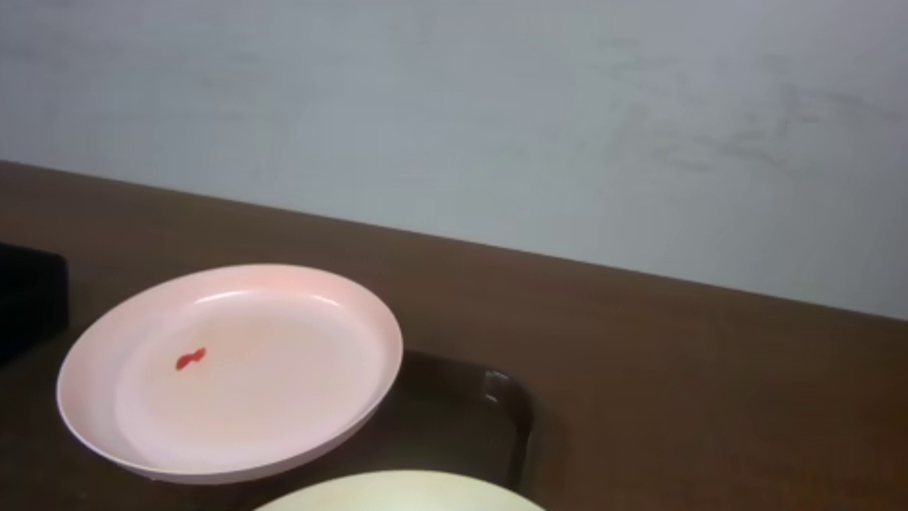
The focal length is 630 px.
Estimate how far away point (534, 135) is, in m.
0.591
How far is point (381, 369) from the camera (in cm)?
38.3
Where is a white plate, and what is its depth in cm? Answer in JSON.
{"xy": [229, 373], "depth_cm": 38.4}
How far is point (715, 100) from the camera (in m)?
0.552
